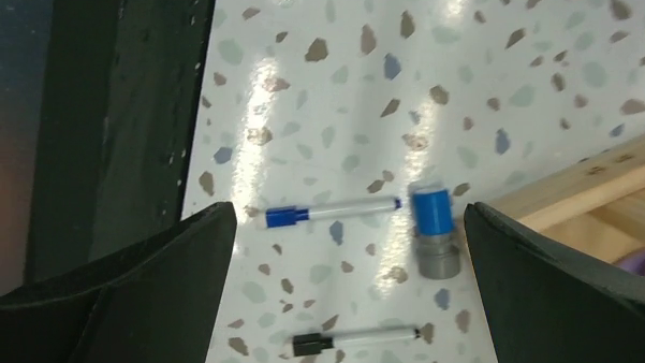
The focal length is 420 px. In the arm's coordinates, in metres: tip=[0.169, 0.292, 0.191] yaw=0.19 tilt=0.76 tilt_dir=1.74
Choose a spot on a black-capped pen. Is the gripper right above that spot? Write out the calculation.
Black-capped pen: pixel (354, 338)
Spot straight below the gripper: (346, 157)
Gap right in the image: about 0.008 m
Gap up in the image: about -0.149 m
Image right, in the arm's axes = (cos(yaw), sin(yaw)) = (cos(0.19), sin(0.19)) = (0.982, 0.189)
Image up, in the arm's axes = (-sin(yaw), cos(yaw)) = (-0.189, 0.982)
Move = gap right * image right + gap up * image up = 0.008 * (0.982, 0.189) + (-0.149) * (-0.189, 0.982) = (0.036, -0.145) m
New position = tip + move = (0.169, 0.292) + (0.036, -0.145) = (0.205, 0.147) m
Distance to move = sqrt(0.036^2 + (-0.145)^2) = 0.149 m
Lined up (within 0.02 m)? 0.149 >= 0.02, so no
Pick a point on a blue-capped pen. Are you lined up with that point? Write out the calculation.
Blue-capped pen: pixel (327, 212)
Spot straight below the gripper: (346, 157)
Gap right in the image: about -0.014 m
Gap up in the image: about -0.041 m
Image right, in the arm's axes = (cos(yaw), sin(yaw)) = (cos(0.19), sin(0.19)) = (0.982, 0.189)
Image up, in the arm's axes = (-sin(yaw), cos(yaw)) = (-0.189, 0.982)
Move = gap right * image right + gap up * image up = -0.014 * (0.982, 0.189) + (-0.041) * (-0.189, 0.982) = (-0.006, -0.043) m
New position = tip + move = (0.169, 0.292) + (-0.006, -0.043) = (0.163, 0.249) m
Distance to move = sqrt((-0.006)^2 + (-0.043)^2) = 0.043 m
Lined up (within 0.02 m)? 0.043 >= 0.02, so no
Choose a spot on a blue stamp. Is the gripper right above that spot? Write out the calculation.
Blue stamp: pixel (431, 232)
Spot straight below the gripper: (346, 157)
Gap right in the image: about 0.063 m
Gap up in the image: about -0.052 m
Image right, in the arm's axes = (cos(yaw), sin(yaw)) = (cos(0.19), sin(0.19)) = (0.982, 0.189)
Image up, in the arm's axes = (-sin(yaw), cos(yaw)) = (-0.189, 0.982)
Move = gap right * image right + gap up * image up = 0.063 * (0.982, 0.189) + (-0.052) * (-0.189, 0.982) = (0.072, -0.039) m
New position = tip + move = (0.169, 0.292) + (0.072, -0.039) = (0.241, 0.253) m
Distance to move = sqrt(0.072^2 + (-0.039)^2) = 0.082 m
Lined up (within 0.02 m)? 0.082 >= 0.02, so no
